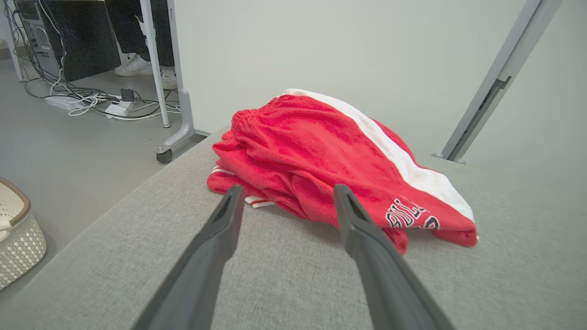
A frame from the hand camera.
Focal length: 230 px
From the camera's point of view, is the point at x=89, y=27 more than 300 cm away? no
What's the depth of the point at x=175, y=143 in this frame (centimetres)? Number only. 99.7
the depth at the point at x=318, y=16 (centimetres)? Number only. 64.0
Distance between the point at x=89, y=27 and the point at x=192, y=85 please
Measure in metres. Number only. 1.270
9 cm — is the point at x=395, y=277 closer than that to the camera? yes
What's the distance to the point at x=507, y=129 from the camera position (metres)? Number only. 0.646
